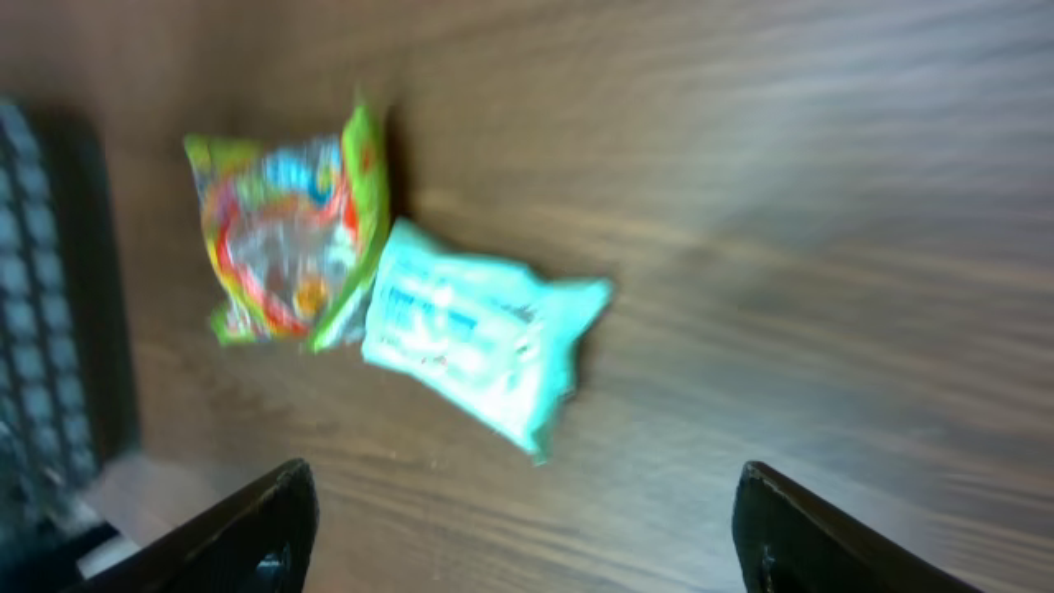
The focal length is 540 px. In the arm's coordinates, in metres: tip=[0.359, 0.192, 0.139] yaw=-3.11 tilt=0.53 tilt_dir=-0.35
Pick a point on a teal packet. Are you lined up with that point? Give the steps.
Teal packet: pixel (478, 326)
Going straight down, the gripper lands at: (695, 303)
Gap right in the picture ~ -0.091 m
Gap up in the picture ~ -0.017 m
Picture right, in the arm's axes = (cos(yaw), sin(yaw)) = (cos(-3.11), sin(-3.11)) = (-1.000, -0.032)
Picture up, in the arm's axes = (-sin(yaw), cos(yaw)) = (0.032, -1.000)
Move = gap right * picture right + gap up * picture up = -0.091 * (-1.000, -0.032) + (-0.017) * (0.032, -1.000) = (0.090, 0.020) m
New position = tip + move = (0.359, 0.192) + (0.090, 0.020) = (0.449, 0.212) m
Distance to move = sqrt(0.090**2 + 0.020**2) = 0.092 m
Lined up (within 0.02 m)? 0.092 >= 0.02, so no
